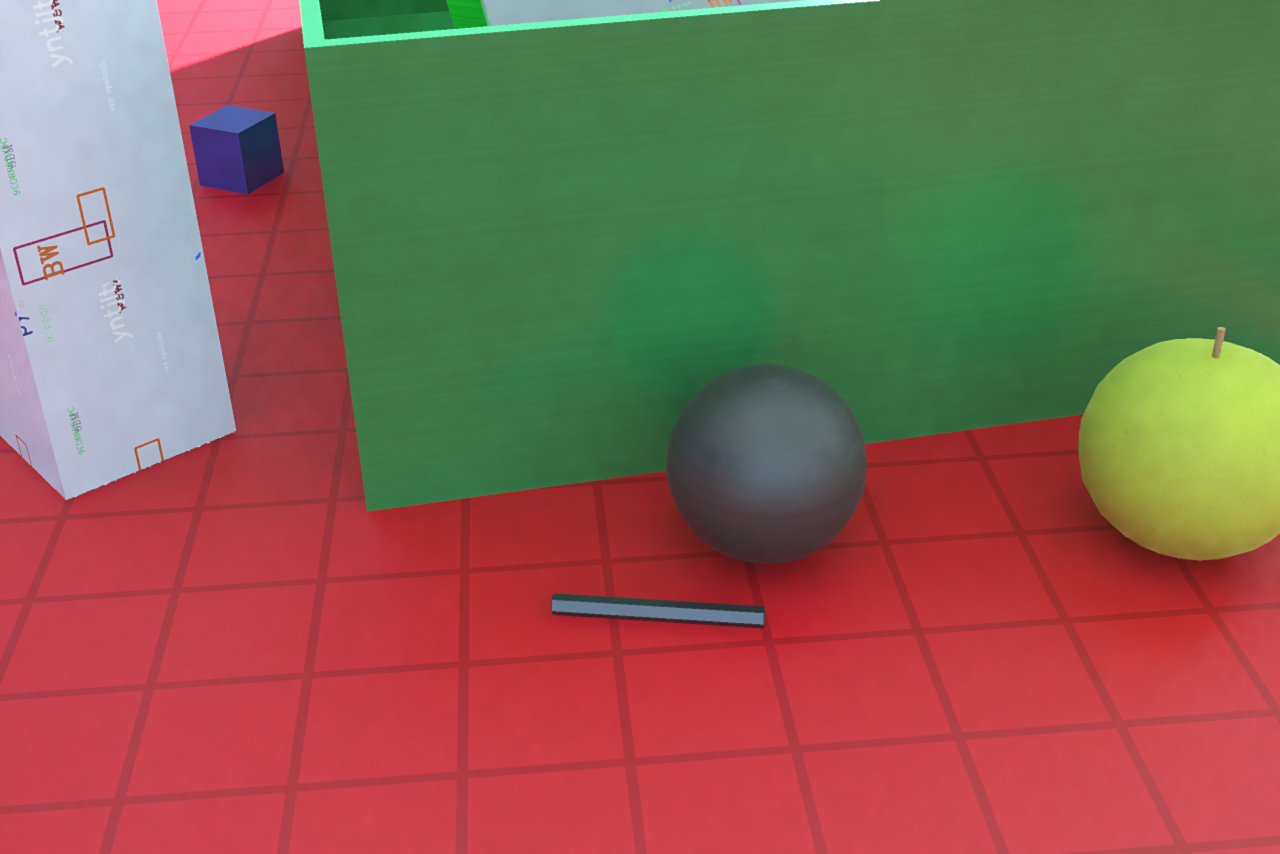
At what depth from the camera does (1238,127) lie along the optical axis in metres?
0.543

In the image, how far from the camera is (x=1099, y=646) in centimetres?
47.7

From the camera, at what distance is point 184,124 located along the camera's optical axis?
0.884 metres

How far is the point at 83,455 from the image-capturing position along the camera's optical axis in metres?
0.553

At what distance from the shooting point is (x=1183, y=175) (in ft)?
1.799

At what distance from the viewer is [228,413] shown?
0.588 meters

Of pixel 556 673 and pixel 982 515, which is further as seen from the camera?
pixel 982 515

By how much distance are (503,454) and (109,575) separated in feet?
0.461

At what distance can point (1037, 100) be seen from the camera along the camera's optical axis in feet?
1.706

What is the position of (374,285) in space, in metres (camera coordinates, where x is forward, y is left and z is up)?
(0.502, 0.088, 0.047)

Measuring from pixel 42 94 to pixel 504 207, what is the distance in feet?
0.502

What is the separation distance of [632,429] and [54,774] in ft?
0.739

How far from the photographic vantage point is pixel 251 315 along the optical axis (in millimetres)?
678

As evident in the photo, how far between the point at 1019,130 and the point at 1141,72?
0.046m

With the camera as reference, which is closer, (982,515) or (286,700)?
(286,700)

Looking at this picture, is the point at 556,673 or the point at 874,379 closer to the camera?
the point at 556,673

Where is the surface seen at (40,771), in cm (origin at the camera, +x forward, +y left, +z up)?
(43.9, 17.3, -9.9)
